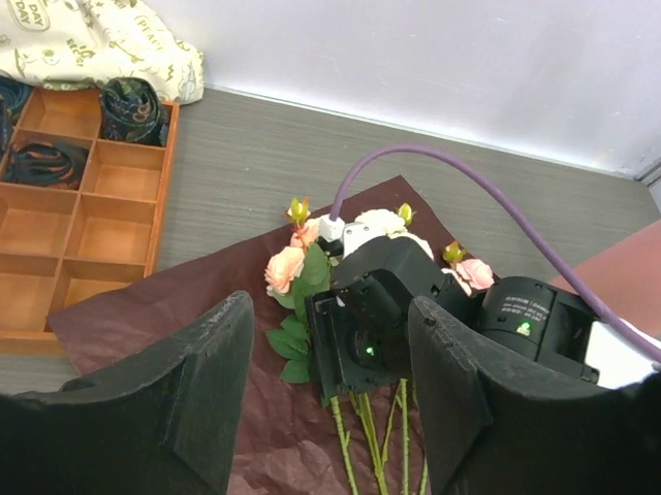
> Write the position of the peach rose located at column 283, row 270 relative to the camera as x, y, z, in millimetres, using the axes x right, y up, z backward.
(-61, -23, -515)
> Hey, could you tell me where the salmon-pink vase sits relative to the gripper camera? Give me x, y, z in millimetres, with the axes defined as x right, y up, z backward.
(302, -26, -420)
